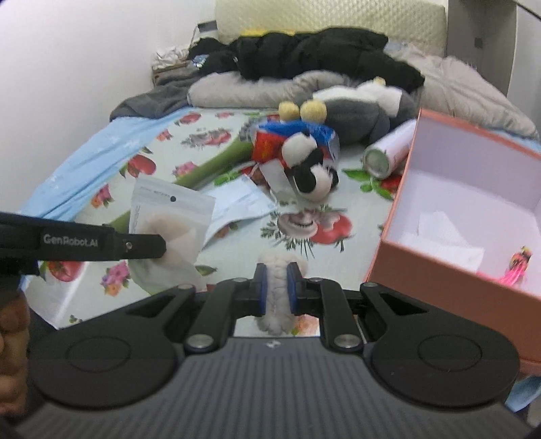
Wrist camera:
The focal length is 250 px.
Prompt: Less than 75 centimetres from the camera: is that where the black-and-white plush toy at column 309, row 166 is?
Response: yes

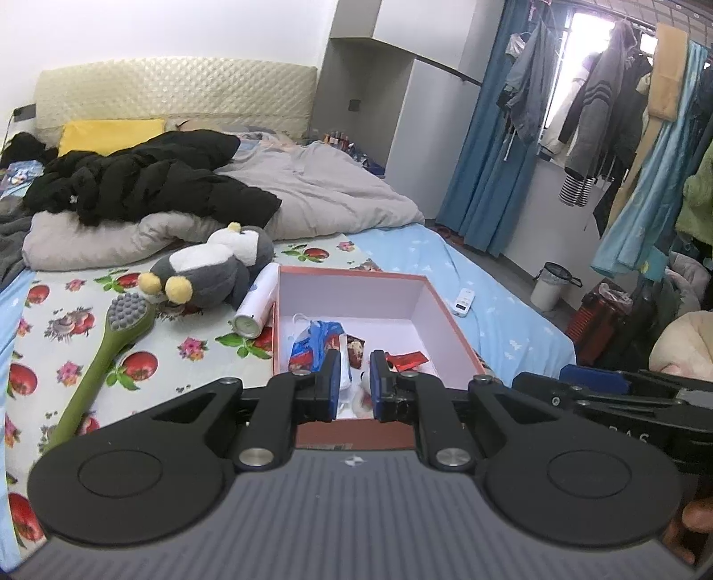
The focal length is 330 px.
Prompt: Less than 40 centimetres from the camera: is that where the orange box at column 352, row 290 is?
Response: no

